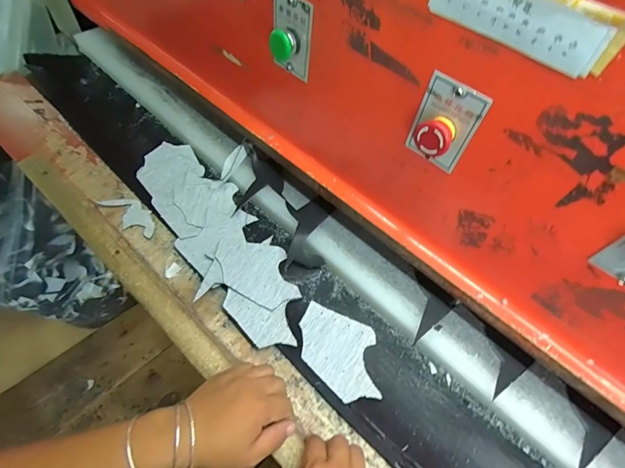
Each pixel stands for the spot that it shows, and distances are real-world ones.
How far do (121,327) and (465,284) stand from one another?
4.098 ft

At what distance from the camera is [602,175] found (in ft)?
0.912

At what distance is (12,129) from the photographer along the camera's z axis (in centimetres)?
70.8

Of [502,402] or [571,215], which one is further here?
[502,402]

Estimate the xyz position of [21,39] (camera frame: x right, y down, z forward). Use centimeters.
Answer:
(-56.8, -38.1, 67.4)

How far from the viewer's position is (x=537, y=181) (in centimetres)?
31.8

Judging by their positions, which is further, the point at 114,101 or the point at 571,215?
the point at 114,101

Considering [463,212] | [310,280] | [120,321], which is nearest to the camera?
[463,212]

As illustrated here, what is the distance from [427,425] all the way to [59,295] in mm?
1108

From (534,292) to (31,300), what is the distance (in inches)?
48.90

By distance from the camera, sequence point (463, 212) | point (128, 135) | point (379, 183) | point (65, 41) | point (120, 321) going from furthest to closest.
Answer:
point (120, 321) > point (65, 41) > point (128, 135) > point (379, 183) > point (463, 212)

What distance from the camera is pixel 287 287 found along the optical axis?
1.675 feet

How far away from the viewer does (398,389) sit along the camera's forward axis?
45.1 cm

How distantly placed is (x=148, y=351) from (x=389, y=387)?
107.9 centimetres

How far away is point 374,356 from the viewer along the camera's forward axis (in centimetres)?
47.3

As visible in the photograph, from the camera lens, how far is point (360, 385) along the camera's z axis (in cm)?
44.1

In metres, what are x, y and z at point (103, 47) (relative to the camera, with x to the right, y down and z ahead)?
(-0.433, -0.386, 0.713)

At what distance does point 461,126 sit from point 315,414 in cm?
36.1

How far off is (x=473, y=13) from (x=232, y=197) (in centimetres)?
43.3

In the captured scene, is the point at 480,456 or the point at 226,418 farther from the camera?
the point at 480,456

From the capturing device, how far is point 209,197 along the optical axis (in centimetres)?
58.7

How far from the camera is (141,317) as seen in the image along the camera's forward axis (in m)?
1.286

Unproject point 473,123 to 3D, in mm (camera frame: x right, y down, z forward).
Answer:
(151, -104, 325)
